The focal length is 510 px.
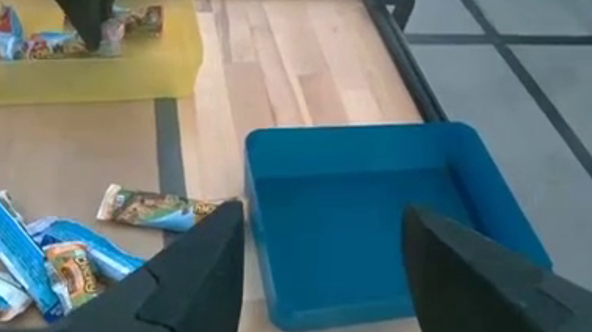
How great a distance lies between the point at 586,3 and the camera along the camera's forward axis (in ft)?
9.104

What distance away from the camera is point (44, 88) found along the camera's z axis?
523mm

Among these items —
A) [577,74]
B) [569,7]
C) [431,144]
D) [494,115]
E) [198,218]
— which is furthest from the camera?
[569,7]

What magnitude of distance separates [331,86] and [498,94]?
1.689 meters

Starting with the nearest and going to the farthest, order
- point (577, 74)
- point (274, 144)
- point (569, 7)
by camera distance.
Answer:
point (274, 144) < point (577, 74) < point (569, 7)

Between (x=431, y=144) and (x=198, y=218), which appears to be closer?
(x=198, y=218)

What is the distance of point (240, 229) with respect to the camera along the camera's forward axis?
97 millimetres

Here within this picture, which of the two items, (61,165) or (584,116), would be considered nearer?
(61,165)

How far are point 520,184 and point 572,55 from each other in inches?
38.03

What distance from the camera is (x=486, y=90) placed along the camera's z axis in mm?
2140

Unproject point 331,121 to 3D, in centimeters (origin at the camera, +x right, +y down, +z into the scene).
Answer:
(4.2, -5.5, 61.7)

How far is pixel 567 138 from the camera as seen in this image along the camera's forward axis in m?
2.056

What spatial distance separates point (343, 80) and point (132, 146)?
288 millimetres

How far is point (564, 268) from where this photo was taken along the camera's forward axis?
165.9 centimetres

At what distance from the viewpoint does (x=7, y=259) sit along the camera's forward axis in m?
0.412

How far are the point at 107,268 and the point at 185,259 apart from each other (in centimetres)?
37.1

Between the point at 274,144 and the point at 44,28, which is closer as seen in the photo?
the point at 274,144

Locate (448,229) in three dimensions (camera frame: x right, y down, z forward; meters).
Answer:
(0.027, 0.011, 0.091)

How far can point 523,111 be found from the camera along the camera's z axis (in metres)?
2.102

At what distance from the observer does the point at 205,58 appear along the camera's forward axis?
2.093 feet

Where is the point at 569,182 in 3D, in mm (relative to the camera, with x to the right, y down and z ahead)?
(992, 57, 1901)

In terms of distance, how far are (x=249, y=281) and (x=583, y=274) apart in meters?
1.543

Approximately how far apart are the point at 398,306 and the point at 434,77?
183.1 cm
